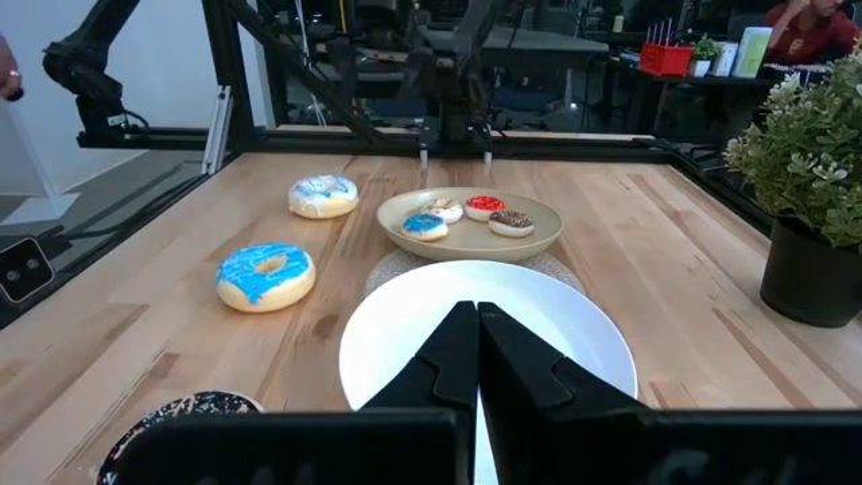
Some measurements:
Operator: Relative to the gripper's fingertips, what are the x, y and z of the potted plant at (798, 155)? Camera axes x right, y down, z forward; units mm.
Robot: [247, -83, 203]
